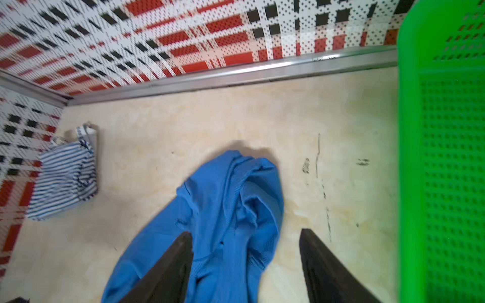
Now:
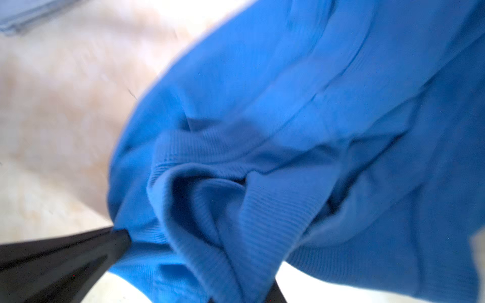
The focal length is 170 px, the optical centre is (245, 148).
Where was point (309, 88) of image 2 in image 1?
hidden
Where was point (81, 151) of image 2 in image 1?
[86, 287]
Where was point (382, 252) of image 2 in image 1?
out of view
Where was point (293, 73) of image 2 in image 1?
hidden
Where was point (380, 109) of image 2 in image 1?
[209, 253]
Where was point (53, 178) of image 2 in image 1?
out of view
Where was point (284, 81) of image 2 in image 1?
hidden
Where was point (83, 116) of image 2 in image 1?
[89, 263]
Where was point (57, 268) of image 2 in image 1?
out of view
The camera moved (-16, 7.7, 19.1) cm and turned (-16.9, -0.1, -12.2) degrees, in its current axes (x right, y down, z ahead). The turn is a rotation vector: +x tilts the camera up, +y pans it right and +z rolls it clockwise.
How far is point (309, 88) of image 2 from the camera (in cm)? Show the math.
Same point in image 1: hidden, so can't triangulate
Estimated depth ≈ 10.8 cm
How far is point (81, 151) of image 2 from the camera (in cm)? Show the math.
Same point in image 1: (86, 287)
Lens distortion: small, but non-square pixels can throw off triangulation
Estimated depth ≈ 20.3 cm
